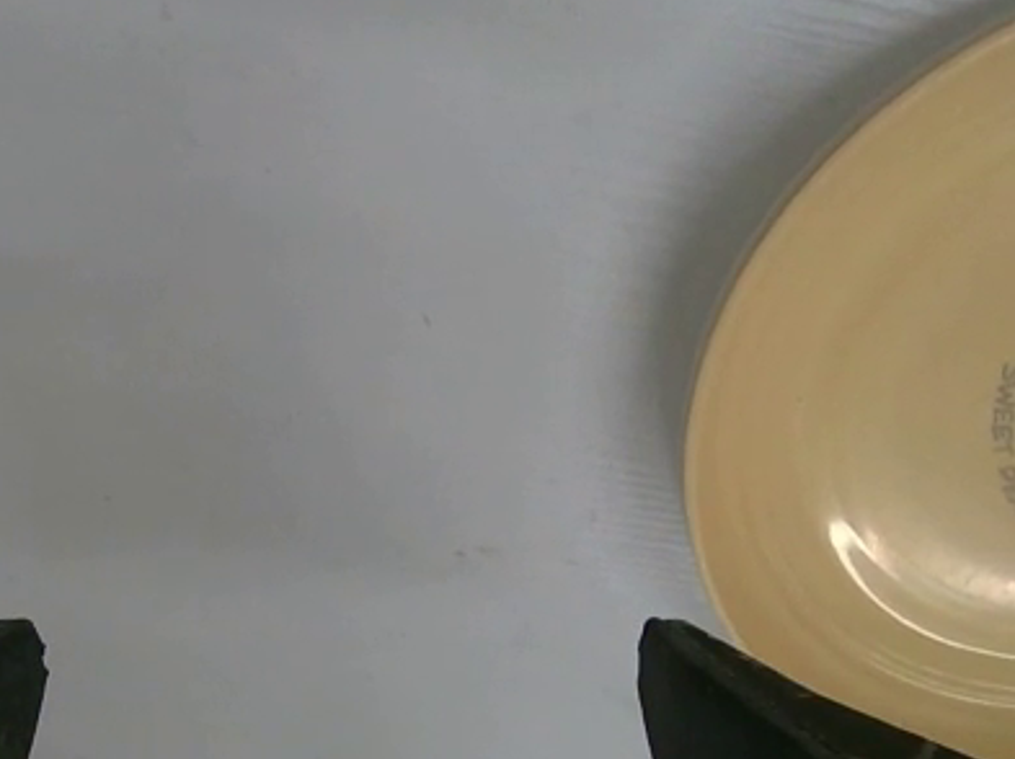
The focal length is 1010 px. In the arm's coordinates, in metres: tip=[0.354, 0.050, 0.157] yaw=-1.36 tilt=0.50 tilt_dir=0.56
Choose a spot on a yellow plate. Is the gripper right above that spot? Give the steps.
Yellow plate: pixel (941, 445)
Where the gripper would land: (442, 380)
Error right in the image: about 0.124 m
Error up in the image: about -0.007 m
Image right, in the arm's axes = (cos(yaw), sin(yaw)) = (cos(-1.36), sin(-1.36)) = (0.209, -0.978)
Image up, in the arm's axes = (-sin(yaw), cos(yaw)) = (0.978, 0.209)
Move = error right * image right + error up * image up = 0.124 * (0.209, -0.978) + (-0.007) * (0.978, 0.209) = (0.019, -0.123) m
Goal = tip + move = (0.354, 0.050) + (0.019, -0.123) = (0.373, -0.073) m
Length of the move = sqrt(0.019^2 + (-0.123)^2) = 0.124 m
Lined up (within 0.02 m)? 0.124 >= 0.02, so no
